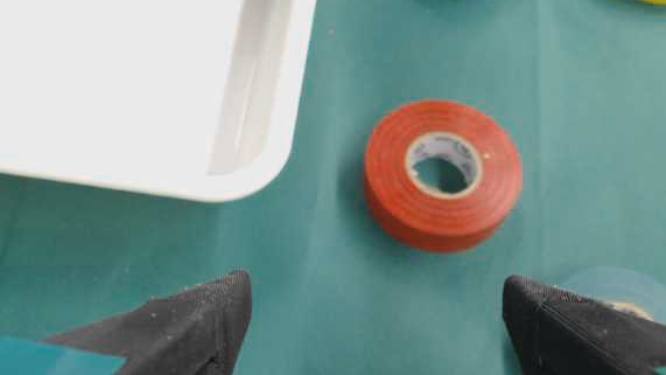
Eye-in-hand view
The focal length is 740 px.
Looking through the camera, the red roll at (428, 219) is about 0.325 m away.
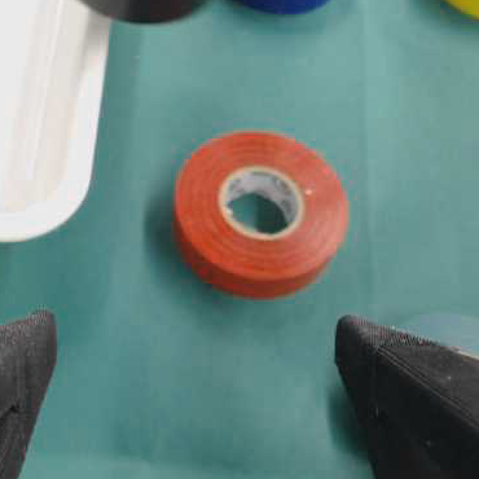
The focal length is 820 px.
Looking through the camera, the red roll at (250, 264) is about 0.327 m away.
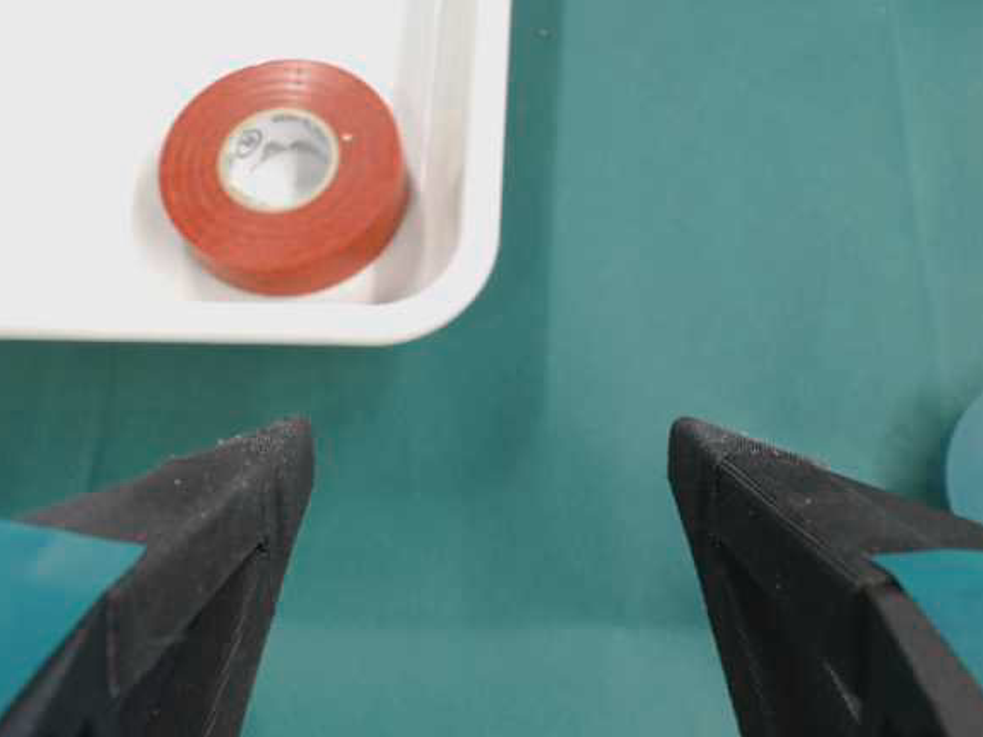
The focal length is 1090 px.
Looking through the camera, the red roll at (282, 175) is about 0.339 m away.
